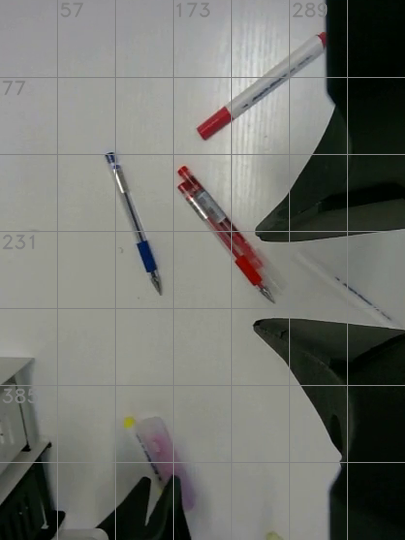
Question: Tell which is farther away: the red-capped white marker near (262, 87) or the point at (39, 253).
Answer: point at (39, 253)

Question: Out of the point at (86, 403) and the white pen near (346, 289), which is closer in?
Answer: white pen near (346, 289)

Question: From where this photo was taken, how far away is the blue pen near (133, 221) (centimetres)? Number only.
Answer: 35.7

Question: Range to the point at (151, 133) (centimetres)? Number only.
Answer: 33.7

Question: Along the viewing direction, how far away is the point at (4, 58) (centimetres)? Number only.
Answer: 34.0

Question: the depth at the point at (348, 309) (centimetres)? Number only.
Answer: 35.0

